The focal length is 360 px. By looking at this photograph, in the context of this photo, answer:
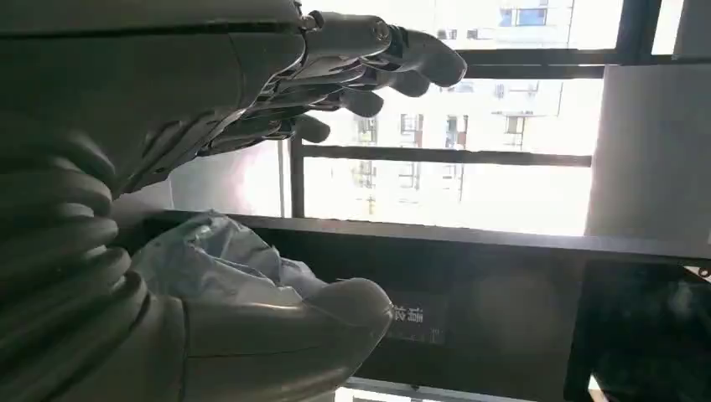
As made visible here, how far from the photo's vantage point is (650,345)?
27.2cm

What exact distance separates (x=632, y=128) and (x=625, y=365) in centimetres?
190.0

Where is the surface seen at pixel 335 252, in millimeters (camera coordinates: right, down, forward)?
(-22, 42, 305)

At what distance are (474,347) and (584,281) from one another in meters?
0.101

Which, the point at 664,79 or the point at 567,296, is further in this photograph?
the point at 664,79

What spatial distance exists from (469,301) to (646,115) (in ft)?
6.537

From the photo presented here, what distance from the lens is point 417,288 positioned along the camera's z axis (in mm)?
297

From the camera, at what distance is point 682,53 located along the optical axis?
168.9cm

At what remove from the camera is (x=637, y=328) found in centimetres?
27.1

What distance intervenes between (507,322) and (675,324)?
119 millimetres

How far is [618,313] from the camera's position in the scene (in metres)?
0.272

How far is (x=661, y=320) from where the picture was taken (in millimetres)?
267

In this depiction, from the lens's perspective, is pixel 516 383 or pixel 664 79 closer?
pixel 516 383

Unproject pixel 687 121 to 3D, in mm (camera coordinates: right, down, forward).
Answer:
(1548, -387, 1688)

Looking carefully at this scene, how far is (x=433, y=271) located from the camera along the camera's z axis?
29.2 cm

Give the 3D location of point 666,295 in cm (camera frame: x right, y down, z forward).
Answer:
(22.5, 6.8, 26.2)

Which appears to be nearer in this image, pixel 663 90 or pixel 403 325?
pixel 403 325

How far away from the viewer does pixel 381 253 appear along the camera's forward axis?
0.297 meters

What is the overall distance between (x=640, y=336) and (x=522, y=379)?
95 mm

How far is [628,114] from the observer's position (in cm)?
173.5

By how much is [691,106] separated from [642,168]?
34.6 cm
